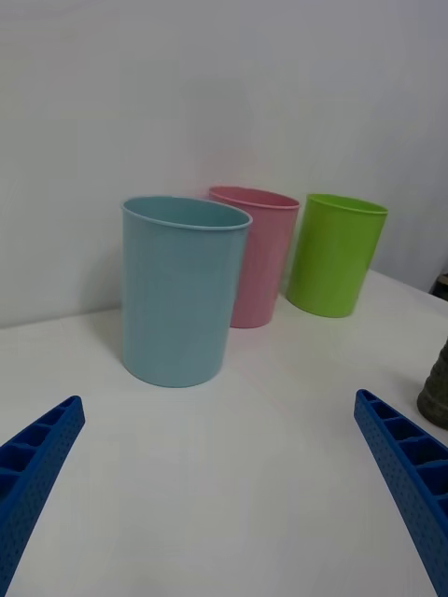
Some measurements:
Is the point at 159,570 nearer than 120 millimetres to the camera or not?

no

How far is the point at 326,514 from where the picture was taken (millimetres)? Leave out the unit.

344

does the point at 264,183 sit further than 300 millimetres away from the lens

yes

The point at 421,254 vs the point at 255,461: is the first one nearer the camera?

no

